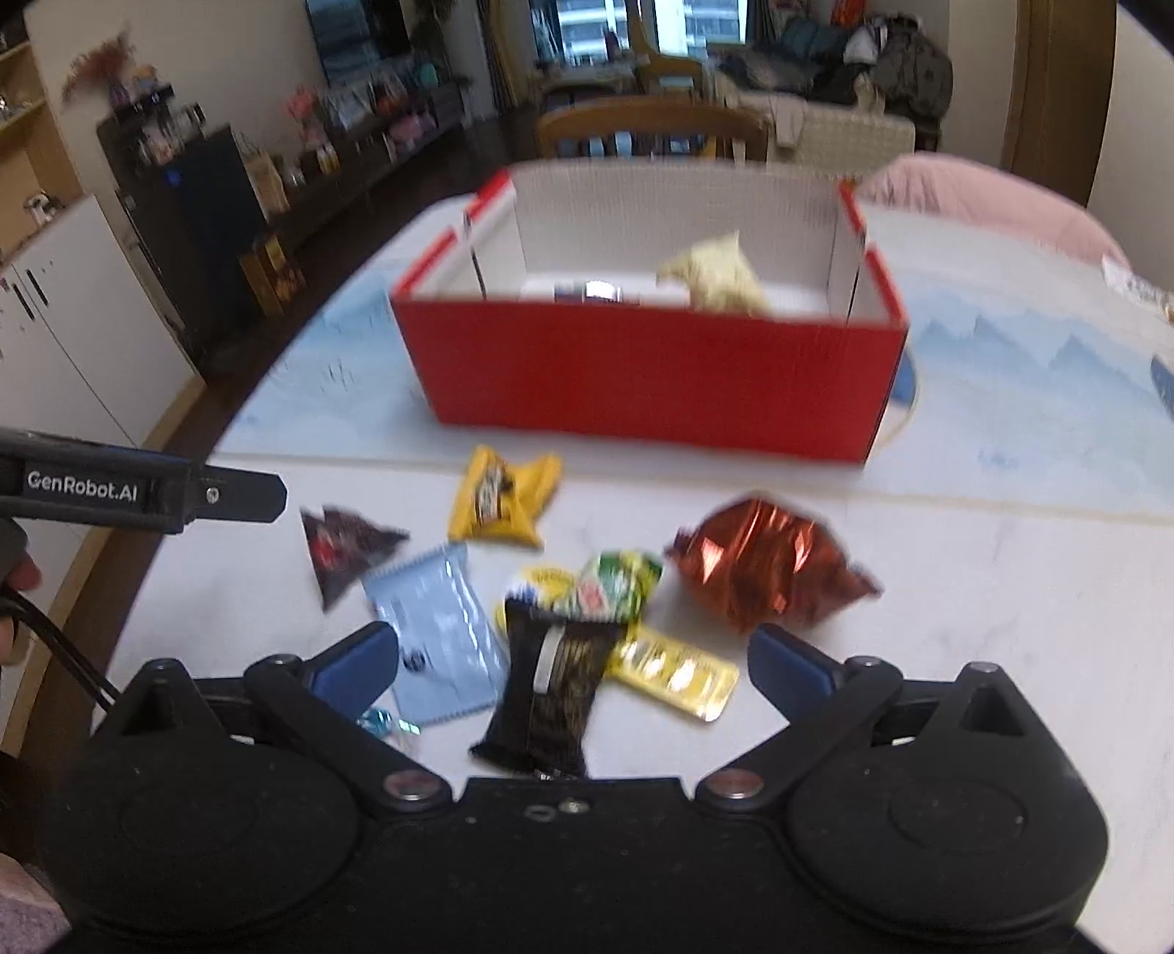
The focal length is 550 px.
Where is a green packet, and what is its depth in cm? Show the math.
Position in the image: (613, 588)
Edges: (581, 571), (644, 605)
Span in the image = √((644 − 581)² + (605 − 571)²) = 72 px
True span ≈ 3.4 cm
Depth = focal length × true span ÷ span in the image = 550 × 3.4 ÷ 72 = 26.0 cm
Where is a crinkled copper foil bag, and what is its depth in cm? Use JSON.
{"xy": [756, 561], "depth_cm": 21.5}
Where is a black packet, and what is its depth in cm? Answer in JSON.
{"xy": [348, 544], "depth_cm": 28.0}
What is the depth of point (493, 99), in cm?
376.8
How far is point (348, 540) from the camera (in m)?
0.279
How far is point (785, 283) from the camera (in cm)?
42.3
